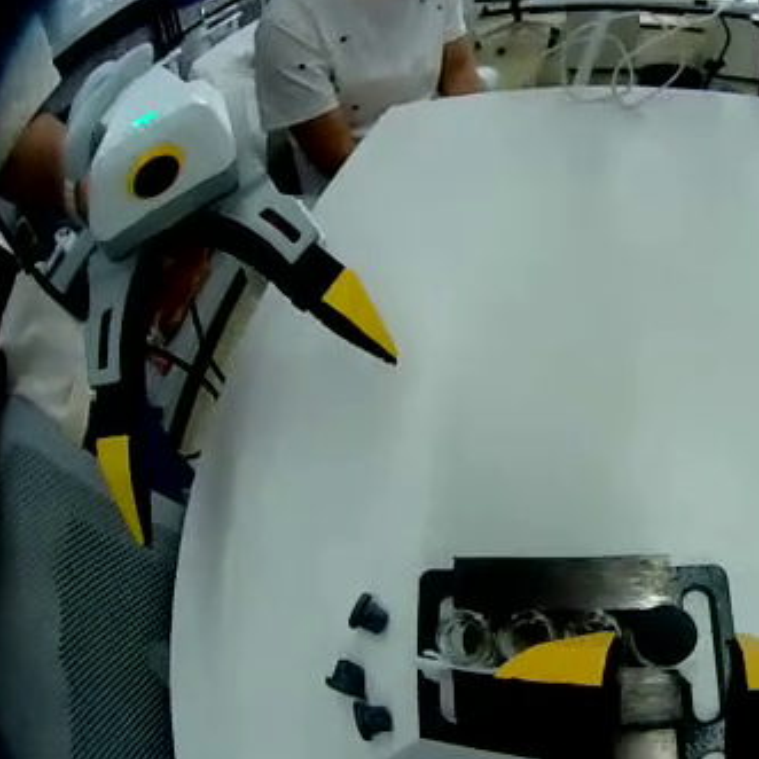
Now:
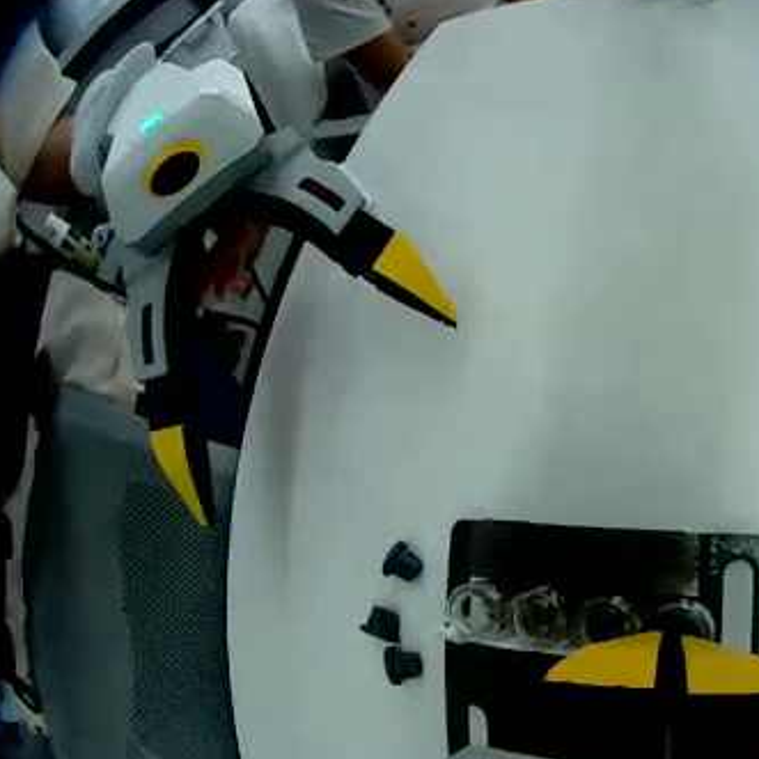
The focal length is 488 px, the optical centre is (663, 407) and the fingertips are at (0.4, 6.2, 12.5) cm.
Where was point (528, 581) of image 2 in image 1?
[507, 610]
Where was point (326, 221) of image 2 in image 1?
[282, 250]
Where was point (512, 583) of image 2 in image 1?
[491, 613]
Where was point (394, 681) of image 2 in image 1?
[365, 736]
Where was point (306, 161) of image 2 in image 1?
[268, 193]
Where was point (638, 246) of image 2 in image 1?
[573, 311]
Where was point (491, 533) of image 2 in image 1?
[459, 571]
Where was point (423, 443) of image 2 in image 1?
[376, 492]
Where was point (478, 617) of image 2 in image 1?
[456, 649]
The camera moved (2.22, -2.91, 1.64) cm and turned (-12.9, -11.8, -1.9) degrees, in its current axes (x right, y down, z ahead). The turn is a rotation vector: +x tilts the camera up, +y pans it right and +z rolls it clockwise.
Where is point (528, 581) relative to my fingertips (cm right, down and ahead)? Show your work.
Same point in image 1: (507, 610)
Lens distortion: large, but it mostly cancels out here
Corrected for the turn = (507, 610) rotated by (12.9, 11.8, 1.9) degrees = (615, 481)
Shift in y = 481 - 581 = -100 px
Pixels from centre = 481 - 407 = 74 px
Depth = (focal length * move down - pixels from centre * move ahead) / shift = (488 * (-2.91) - 74 * 1.64) / (-100) = (-1420.08 - 121.36) / (-100) = -1541.44 / (-100) = 15.4 cm
Right of the camera: about -4.6 cm
Down from the camera: about 5.9 cm
Offset = (right, down, depth) - fingertips = (-4.6, 5.9, 15.4) - (0.4, 6.2, 12.5) = (-5.0, -0.3, 2.9) cm
Between the fingers? no
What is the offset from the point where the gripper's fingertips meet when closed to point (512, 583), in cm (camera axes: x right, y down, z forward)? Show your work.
Same point in image 1: (491, 613)
Lens distortion: large, but it mostly cancels out here
Corrected for the turn = (491, 613) rotated by (12.9, 11.8, 1.9) degrees = (601, 483)
Shift in y = 483 - 583 = -100 px
Pixels from centre = 483 - 407 = 76 px
Depth = (focal length * move down - pixels from centre * move ahead) / shift = (488 * (-2.91) - 76 * 1.64) / (-100) = (-1420.08 - 124.64) / (-100) = -1544.72 / (-100) = 15.4 cm
Right of the camera: about -5.2 cm
Down from the camera: about 6.1 cm
Offset = (right, down, depth) - fingertips = (-5.2, 6.1, 15.4) - (0.4, 6.2, 12.5) = (-5.6, -0.1, 2.9) cm
Between the fingers? no
